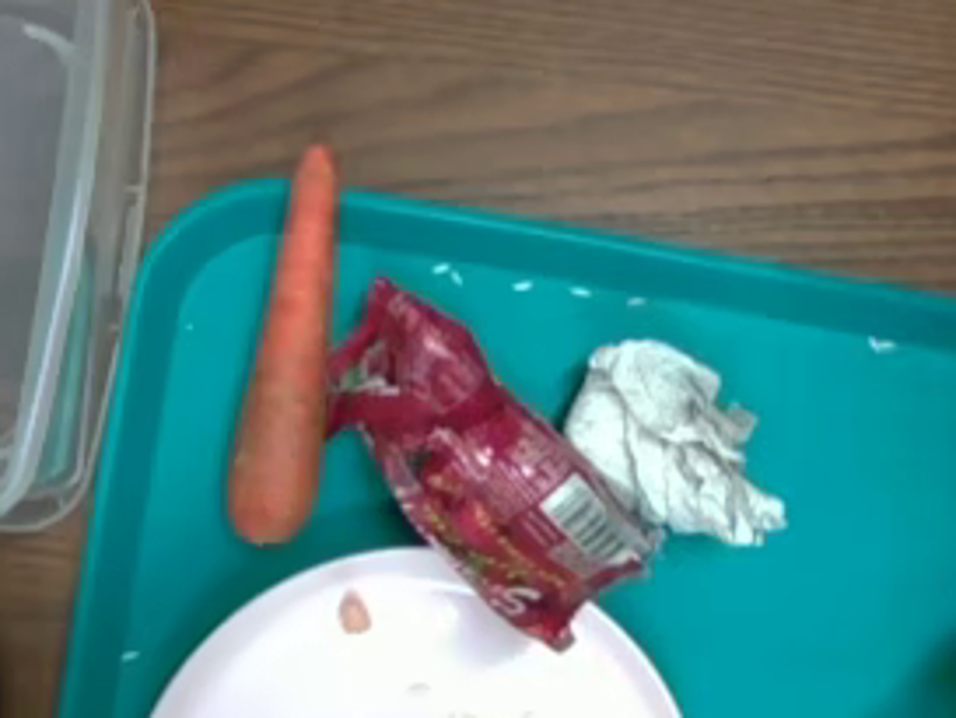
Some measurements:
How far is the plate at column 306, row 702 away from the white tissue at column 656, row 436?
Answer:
Approx. 14.4 centimeters.
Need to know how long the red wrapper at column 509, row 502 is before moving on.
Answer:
Approx. 11.5 centimeters.
